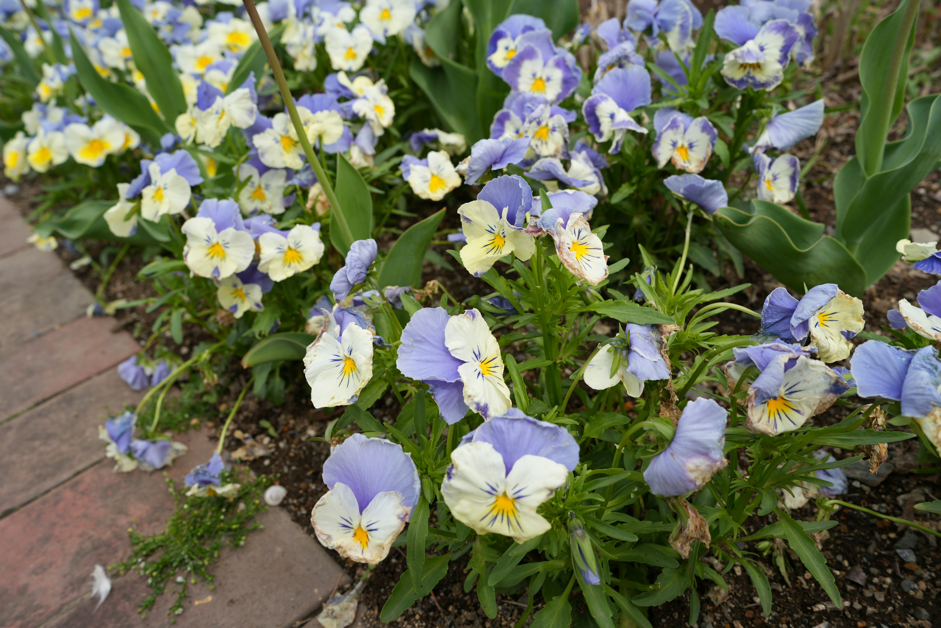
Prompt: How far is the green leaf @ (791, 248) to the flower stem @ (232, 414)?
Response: 39.0 cm

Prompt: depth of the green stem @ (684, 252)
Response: 41.5 cm

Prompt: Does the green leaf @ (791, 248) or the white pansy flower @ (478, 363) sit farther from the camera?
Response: The green leaf

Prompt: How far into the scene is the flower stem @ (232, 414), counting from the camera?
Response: 55.8 cm

